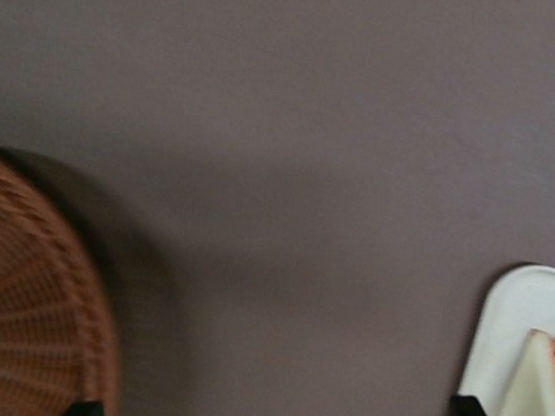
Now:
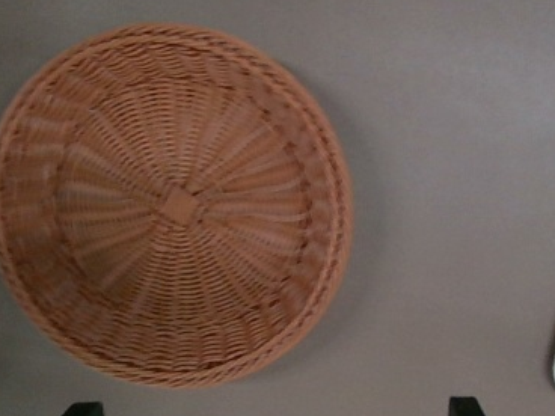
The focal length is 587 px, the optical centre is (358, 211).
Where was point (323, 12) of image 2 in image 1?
[114, 105]
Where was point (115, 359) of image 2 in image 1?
out of view
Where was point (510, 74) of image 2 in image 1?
[354, 194]
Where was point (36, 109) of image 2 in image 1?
out of view
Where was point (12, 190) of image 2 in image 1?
out of view
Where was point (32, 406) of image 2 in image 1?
out of view
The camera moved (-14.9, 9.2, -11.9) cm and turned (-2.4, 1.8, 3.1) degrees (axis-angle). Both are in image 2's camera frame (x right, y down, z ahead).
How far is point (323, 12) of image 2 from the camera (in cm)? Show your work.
Match in image 1: (114, 105)
Lens distortion: small
Corrected for the turn = (114, 105) rotated by (2.4, -1.8, -3.1) degrees = (84, 92)
Disparity in x = 84 - 323 = -239 px
Pixels from centre = 84 - 358 = -274 px
Depth = (focal length * move right - pixels from centre * move ahead) / disparity = (587 * (-14.9) - (-274) * (-11.9)) / (-239) = (-8746.3 - 3260.6) / (-239) = -12006.9 / (-239) = 50.2 cm
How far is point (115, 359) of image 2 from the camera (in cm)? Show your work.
Match in image 1: out of view, so can't triangulate
Depth by eye ~ 48.9 cm
